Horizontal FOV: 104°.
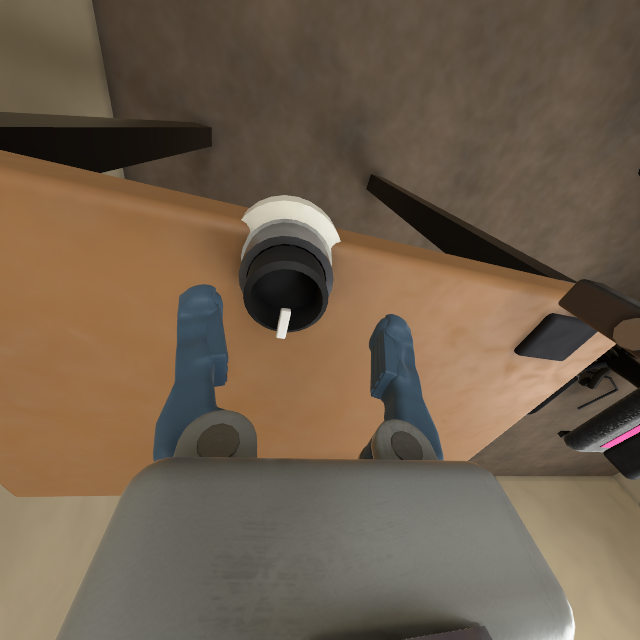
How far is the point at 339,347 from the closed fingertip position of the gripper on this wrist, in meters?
0.09

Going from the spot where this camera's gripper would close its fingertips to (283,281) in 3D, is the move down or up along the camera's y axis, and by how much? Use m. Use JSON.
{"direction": "up", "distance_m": 0.020}

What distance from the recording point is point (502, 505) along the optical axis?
48mm

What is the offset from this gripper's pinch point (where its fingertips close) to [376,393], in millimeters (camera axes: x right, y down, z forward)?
(32, 31, -21)

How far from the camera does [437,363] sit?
0.747 feet

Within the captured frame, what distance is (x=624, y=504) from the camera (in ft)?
9.23

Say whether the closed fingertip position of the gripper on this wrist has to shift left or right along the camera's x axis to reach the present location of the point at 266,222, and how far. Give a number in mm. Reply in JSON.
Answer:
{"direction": "left", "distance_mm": 21}

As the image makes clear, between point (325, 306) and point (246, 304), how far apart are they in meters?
0.04

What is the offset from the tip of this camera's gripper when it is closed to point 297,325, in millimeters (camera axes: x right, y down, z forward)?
(-4, 4, 13)

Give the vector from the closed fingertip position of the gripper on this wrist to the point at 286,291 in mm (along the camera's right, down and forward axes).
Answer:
(-10, -15, 19)

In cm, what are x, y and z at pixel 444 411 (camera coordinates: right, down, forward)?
(14.0, 10.3, 28.0)

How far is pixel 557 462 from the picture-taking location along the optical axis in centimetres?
261.8

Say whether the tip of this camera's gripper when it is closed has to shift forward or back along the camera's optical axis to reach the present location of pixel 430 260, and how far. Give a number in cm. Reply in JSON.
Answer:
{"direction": "forward", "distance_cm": 4.9}

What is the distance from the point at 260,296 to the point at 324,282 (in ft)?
0.14

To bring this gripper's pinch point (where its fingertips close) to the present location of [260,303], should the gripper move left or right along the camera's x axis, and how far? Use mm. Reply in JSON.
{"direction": "left", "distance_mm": 24}

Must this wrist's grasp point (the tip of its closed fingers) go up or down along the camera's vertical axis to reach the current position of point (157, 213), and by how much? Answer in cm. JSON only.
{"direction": "up", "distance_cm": 5.5}

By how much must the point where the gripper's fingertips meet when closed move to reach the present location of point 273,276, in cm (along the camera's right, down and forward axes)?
(-1.7, -2.3, 1.3)

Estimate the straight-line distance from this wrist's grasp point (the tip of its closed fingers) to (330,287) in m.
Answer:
0.03

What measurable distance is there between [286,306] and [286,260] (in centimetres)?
4.1

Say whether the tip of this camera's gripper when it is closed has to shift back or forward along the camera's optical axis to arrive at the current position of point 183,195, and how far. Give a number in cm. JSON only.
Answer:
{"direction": "forward", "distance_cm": 2.7}
